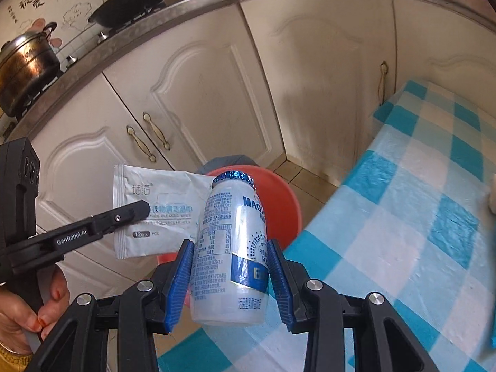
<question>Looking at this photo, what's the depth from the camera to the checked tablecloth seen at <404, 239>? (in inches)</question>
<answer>4.9 inches</answer>
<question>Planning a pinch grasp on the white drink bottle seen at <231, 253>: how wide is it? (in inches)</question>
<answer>1.5 inches</answer>
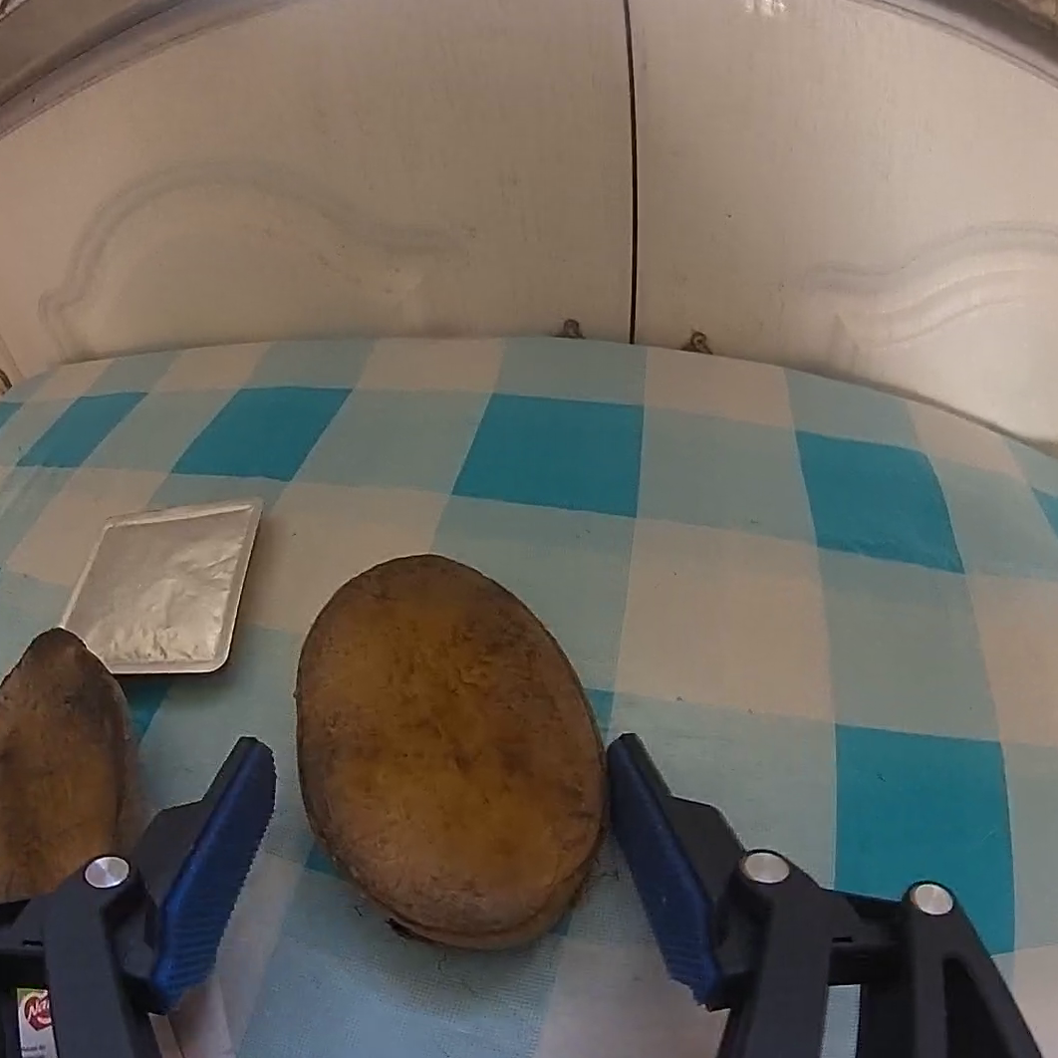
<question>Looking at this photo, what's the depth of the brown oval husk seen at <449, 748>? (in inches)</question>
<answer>4.5 inches</answer>
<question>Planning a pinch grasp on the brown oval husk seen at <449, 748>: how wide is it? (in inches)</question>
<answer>2.3 inches</answer>
